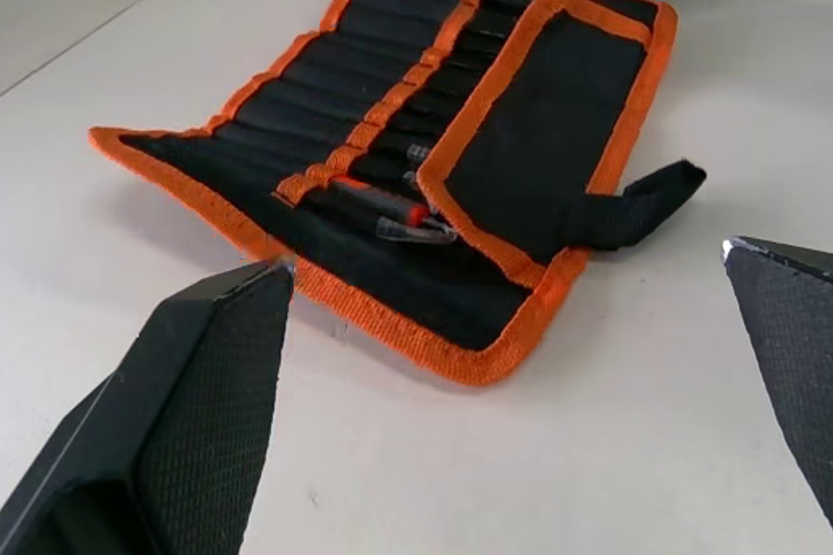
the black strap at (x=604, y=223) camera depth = 20.5 cm
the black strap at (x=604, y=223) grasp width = 1.8 cm
